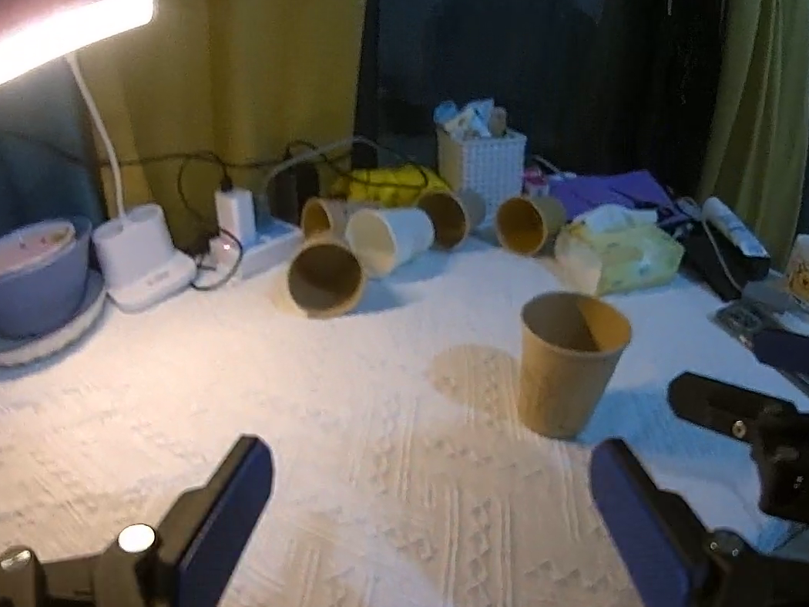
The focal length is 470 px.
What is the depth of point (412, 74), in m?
0.65
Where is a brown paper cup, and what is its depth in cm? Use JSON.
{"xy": [556, 381], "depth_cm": 27.6}
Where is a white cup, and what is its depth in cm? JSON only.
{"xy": [385, 238], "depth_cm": 46.0}
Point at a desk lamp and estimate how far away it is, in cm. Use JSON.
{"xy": [142, 266], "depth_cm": 44.2}
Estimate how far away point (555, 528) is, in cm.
24.8
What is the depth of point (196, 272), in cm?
47.2
